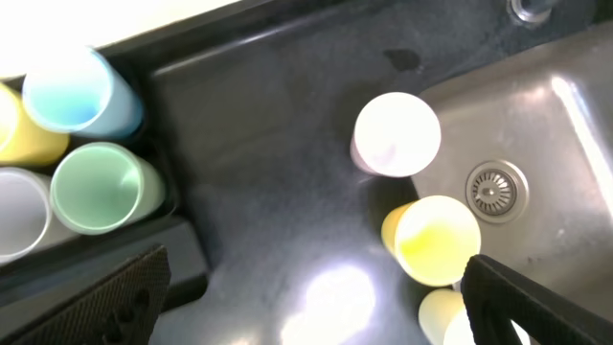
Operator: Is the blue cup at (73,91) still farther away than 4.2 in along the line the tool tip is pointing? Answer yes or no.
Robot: yes
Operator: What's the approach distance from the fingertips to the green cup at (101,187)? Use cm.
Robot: 17.3 cm
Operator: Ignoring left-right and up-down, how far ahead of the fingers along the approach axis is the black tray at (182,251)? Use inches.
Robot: 7.2 in
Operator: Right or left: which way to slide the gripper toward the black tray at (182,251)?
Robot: left
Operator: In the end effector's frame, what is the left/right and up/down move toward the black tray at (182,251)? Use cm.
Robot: left 14.0 cm / down 15.3 cm
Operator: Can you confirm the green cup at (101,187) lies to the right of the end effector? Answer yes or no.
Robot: no
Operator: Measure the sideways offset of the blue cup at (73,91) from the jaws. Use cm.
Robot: left 22.1 cm
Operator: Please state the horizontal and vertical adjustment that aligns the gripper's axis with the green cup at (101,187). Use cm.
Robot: left 20.1 cm / down 6.9 cm
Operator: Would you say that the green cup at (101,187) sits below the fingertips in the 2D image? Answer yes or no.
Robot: no
